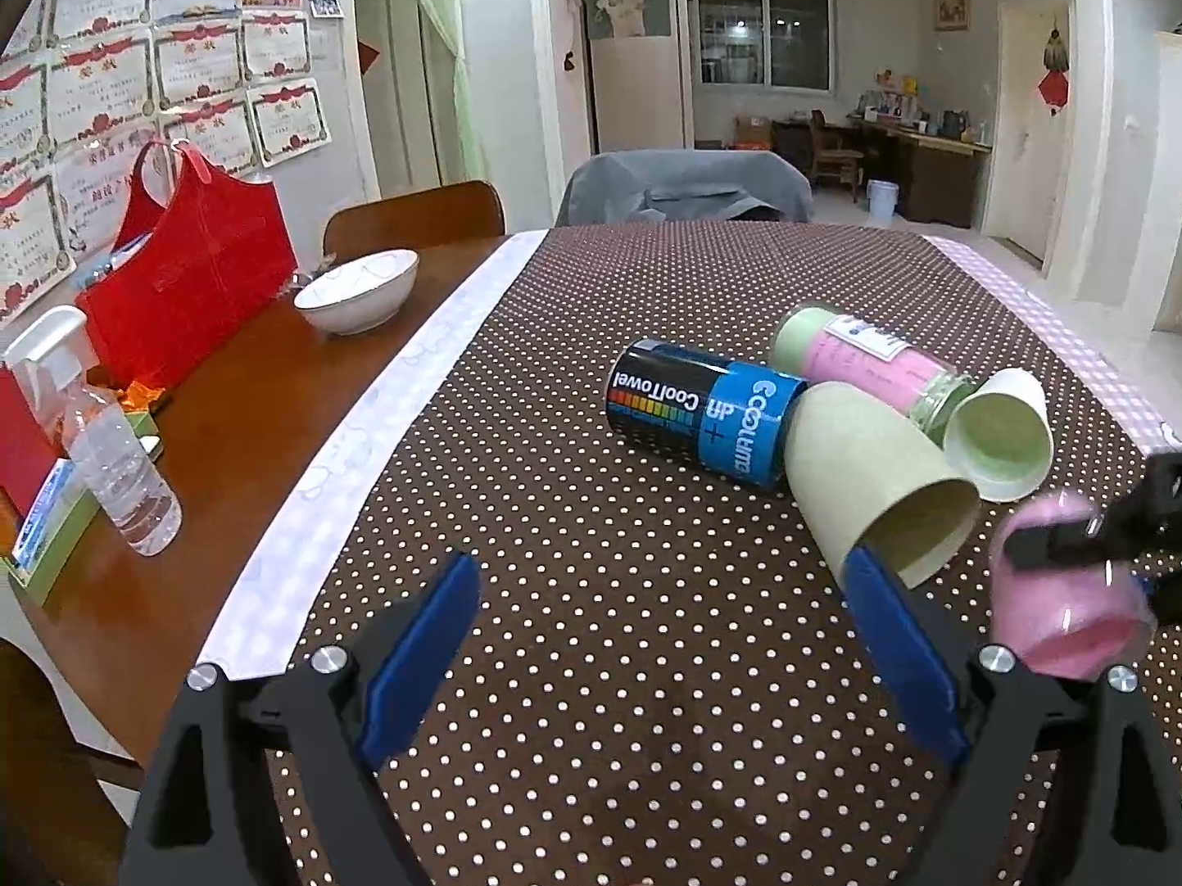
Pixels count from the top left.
Not the pixel distance, the real one: how far is the blue-and-black CoolTowel canister seen at (721, 411) from the white fridge seen at (639, 67) (centimeters)? Roughly is fine. ~382 cm
Would the blue-and-black CoolTowel canister go between two walls 10 cm apart? yes
